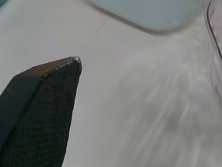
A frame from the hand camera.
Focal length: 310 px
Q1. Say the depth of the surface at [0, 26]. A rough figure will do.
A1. Maybe 37 cm.

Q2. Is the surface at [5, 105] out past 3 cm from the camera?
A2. yes

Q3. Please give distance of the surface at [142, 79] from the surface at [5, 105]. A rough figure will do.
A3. 23 cm or so.

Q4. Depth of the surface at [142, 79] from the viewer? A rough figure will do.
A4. 29 cm from the camera.

